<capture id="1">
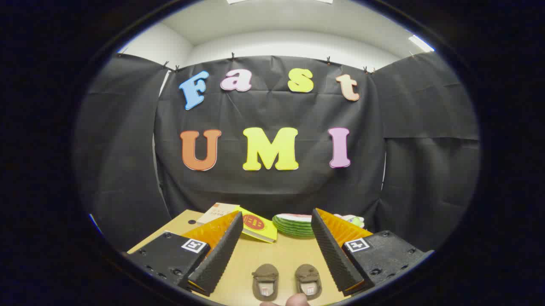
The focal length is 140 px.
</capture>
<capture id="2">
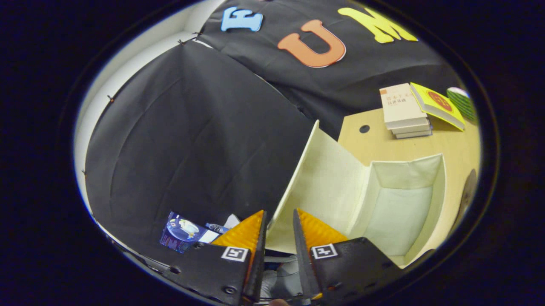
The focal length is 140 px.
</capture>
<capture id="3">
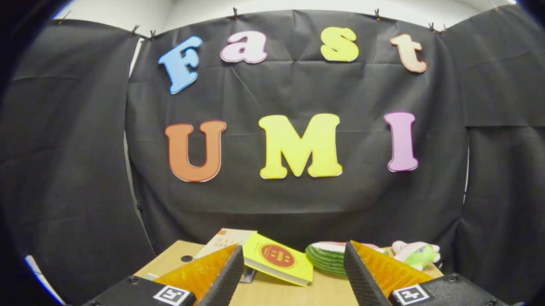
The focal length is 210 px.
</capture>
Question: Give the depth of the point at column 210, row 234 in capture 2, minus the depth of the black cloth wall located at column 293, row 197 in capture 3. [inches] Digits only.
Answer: -10.2

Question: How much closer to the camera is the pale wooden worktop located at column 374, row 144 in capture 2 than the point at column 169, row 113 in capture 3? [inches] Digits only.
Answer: 19.3

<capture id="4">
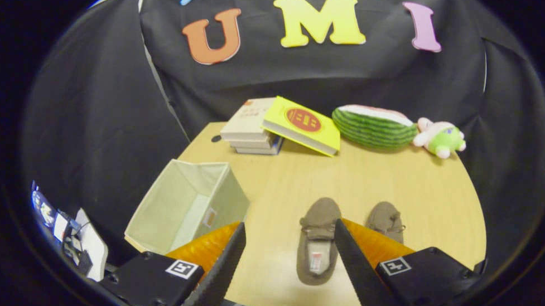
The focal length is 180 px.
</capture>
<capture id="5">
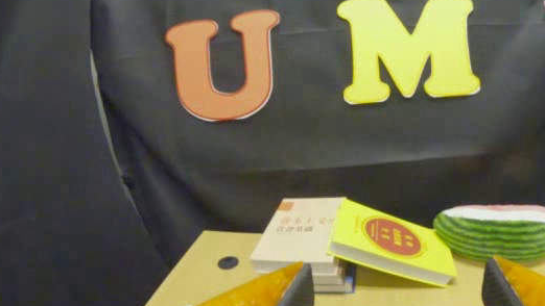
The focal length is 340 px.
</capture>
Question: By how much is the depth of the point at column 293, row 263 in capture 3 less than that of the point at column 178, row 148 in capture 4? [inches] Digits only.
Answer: 21.1

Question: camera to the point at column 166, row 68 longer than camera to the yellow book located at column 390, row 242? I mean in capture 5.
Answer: Yes.

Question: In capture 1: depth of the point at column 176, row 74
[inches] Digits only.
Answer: 35.5

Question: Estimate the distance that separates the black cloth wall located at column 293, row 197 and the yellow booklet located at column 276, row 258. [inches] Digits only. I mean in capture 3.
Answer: 13.2

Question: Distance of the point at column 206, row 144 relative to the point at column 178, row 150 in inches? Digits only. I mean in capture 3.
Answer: 6.6

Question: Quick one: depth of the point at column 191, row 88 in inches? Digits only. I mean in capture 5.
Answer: 38.3

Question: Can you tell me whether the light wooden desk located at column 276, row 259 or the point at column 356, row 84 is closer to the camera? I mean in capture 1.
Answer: light wooden desk located at column 276, row 259

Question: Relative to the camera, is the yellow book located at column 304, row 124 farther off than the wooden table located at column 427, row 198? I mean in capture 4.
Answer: Yes.

